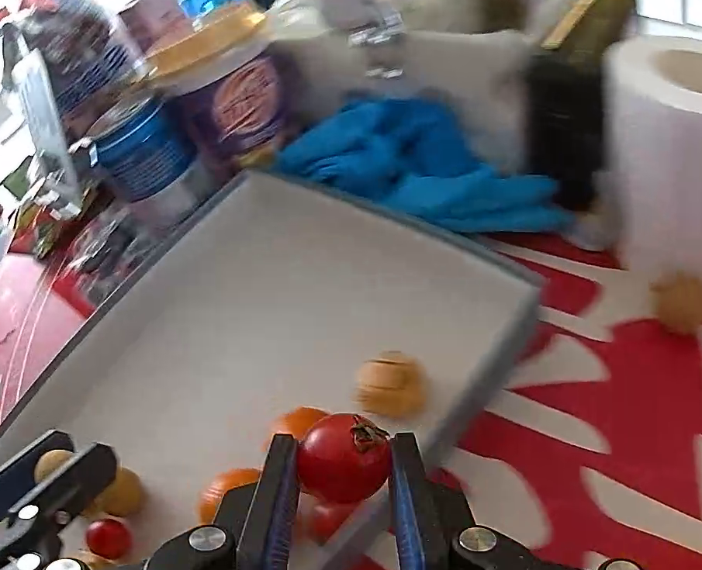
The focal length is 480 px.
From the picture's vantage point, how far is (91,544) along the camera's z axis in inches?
6.72

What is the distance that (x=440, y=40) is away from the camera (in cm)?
20.6

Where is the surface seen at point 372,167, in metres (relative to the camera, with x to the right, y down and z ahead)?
(0.012, -0.064, 0.254)

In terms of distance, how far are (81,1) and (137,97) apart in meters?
0.168

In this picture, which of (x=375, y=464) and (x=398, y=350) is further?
(x=398, y=350)

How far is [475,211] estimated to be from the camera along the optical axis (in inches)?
8.94

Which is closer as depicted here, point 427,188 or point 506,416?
point 506,416

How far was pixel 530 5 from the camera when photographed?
198mm

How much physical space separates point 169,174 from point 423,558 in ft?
0.848

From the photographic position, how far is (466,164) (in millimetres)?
244

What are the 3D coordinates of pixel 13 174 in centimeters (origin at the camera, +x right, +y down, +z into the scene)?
(-50.9, -18.0, 58.3)

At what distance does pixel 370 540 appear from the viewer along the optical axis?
15.0 centimetres

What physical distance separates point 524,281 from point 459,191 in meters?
0.058

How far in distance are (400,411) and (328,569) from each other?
69mm

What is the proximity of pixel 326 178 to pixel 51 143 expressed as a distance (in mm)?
227

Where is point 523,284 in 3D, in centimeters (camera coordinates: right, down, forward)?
(6.9, -0.1, 18.3)

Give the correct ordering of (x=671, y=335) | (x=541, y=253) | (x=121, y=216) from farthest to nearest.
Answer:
1. (x=121, y=216)
2. (x=541, y=253)
3. (x=671, y=335)

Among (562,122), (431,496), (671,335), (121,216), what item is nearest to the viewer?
(431,496)

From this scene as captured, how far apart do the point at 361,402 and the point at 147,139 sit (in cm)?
19.2

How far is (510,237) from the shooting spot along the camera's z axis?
0.241 meters

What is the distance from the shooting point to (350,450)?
106mm

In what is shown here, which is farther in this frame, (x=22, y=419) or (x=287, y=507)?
(x=22, y=419)

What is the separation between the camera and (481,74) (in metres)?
0.208
